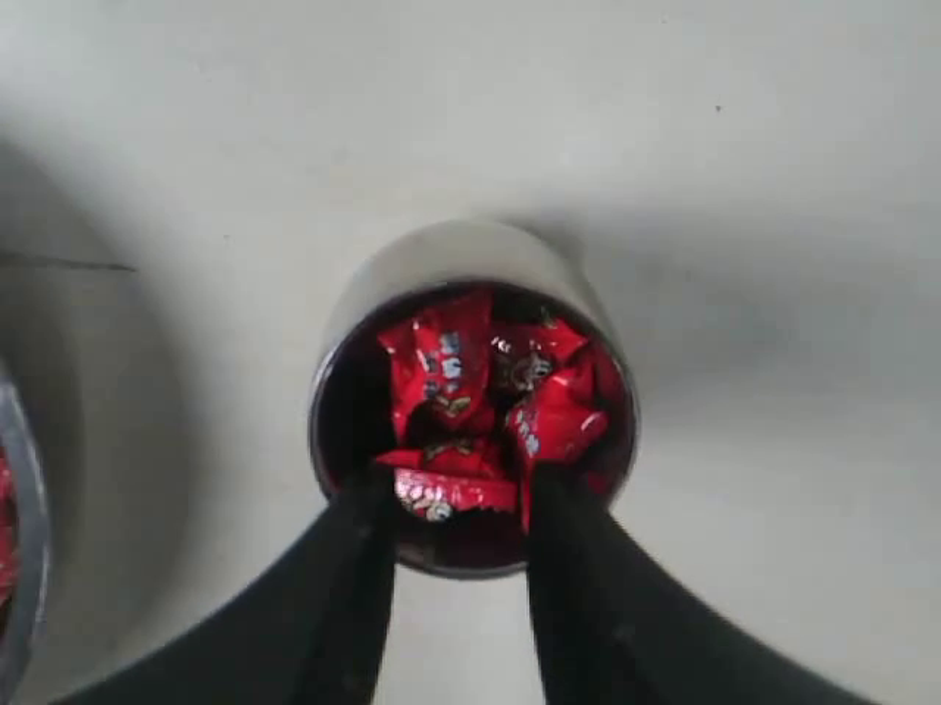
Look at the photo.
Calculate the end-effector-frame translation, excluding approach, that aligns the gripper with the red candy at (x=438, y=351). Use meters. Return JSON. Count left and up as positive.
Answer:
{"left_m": 0.005, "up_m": 0.015}
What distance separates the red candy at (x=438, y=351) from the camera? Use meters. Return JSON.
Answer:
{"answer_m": 0.148}
